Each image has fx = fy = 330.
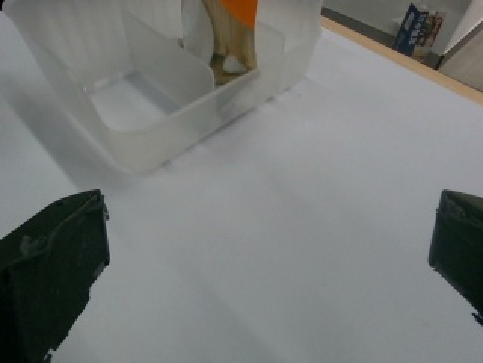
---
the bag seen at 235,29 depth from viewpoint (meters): 0.247
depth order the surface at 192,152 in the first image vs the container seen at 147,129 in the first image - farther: surface at 192,152 in the first image
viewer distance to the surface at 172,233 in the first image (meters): 0.223
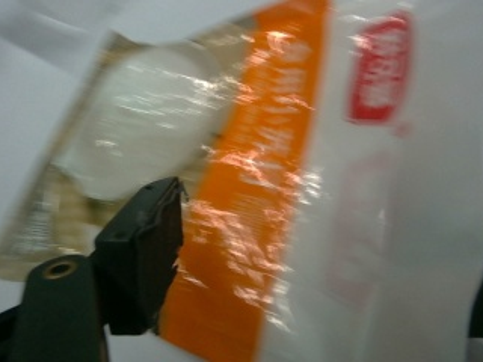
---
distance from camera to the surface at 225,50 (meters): 0.156
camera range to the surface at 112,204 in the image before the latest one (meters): 0.236
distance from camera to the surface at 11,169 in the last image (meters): 0.234
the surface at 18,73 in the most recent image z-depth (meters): 0.284
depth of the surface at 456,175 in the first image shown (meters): 0.270
